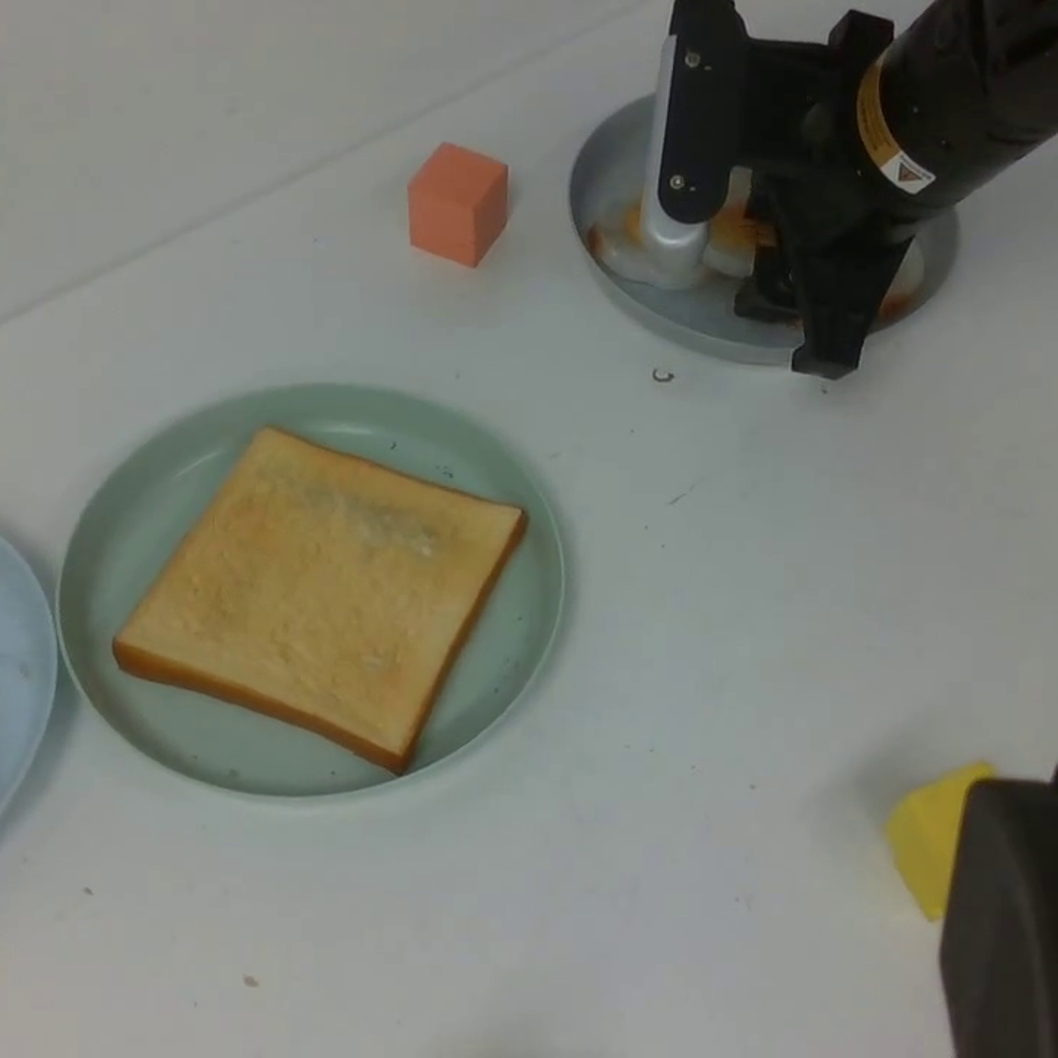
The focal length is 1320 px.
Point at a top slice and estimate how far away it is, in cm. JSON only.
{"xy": [306, 614], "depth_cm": 48.8}
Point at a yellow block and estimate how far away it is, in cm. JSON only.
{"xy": [926, 817], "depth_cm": 44.1}
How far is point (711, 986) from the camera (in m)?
0.437
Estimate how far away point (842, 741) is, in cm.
49.2
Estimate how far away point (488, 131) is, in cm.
68.8
